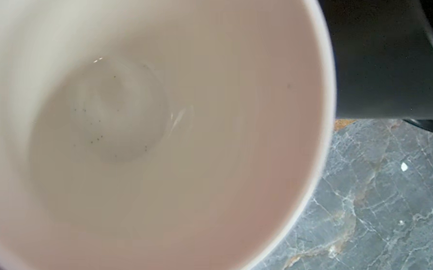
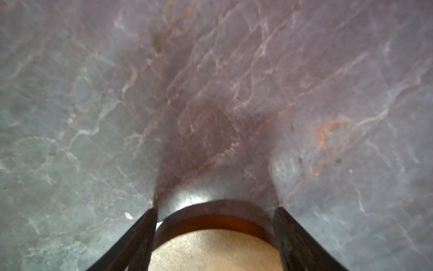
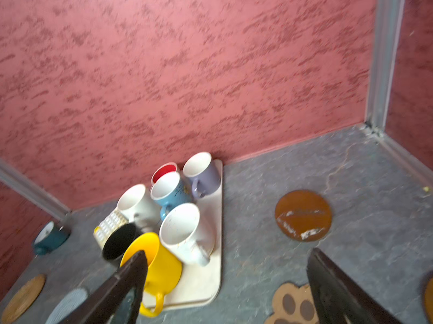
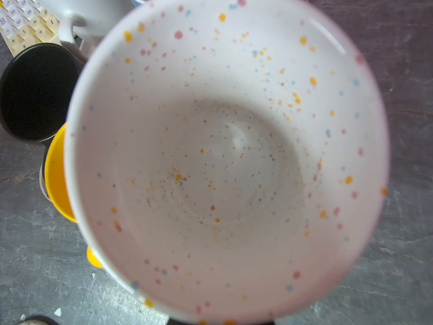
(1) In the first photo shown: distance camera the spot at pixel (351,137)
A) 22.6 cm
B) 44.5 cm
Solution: A) 22.6 cm
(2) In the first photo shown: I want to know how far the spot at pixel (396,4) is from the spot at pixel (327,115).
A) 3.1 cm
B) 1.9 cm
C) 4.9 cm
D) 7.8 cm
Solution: C) 4.9 cm
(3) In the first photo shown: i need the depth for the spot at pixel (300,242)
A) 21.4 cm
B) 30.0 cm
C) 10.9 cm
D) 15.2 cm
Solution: A) 21.4 cm
